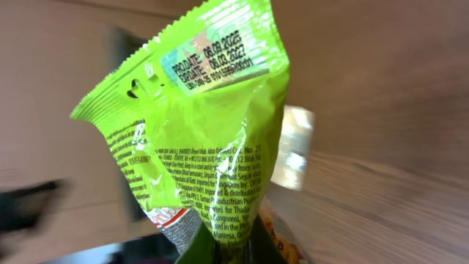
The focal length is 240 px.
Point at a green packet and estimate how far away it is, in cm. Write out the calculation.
Position in the image: (185, 109)
Opposite edges: (153, 38), (268, 183)
Size in pixels = √((268 − 153)² + (183 − 38)²) = 185 px
Actual size ≈ 6.1 cm
Depth = focal length × actual size / size in pixels = 240 × 6.1 / 185 = 7.9 cm
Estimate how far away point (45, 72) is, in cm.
67.6
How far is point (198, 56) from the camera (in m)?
0.077
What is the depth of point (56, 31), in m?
0.679
